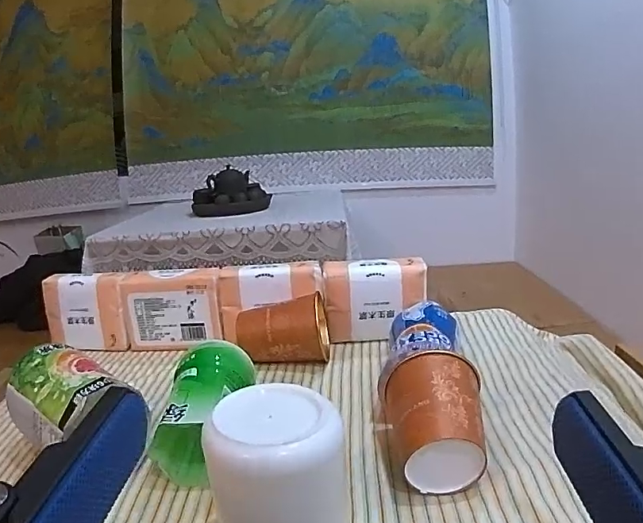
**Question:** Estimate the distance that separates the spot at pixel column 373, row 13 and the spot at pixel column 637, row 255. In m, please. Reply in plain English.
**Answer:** Just about 1.32 m.

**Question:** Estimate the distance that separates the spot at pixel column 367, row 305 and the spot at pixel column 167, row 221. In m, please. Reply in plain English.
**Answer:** Just about 1.06 m.

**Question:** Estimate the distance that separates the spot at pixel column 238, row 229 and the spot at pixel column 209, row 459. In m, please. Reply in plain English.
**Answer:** Just about 1.03 m.

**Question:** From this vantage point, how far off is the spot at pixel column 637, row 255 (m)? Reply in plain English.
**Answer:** Looks like 1.05 m.

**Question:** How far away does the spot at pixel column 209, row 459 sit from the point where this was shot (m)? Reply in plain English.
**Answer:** Depth: 0.22 m.

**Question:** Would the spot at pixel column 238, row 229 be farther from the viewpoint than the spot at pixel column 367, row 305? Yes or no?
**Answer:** yes

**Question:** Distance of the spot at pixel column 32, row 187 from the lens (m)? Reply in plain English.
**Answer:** Close to 1.89 m.

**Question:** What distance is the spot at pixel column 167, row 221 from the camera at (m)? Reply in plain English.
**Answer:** Approximately 1.44 m.

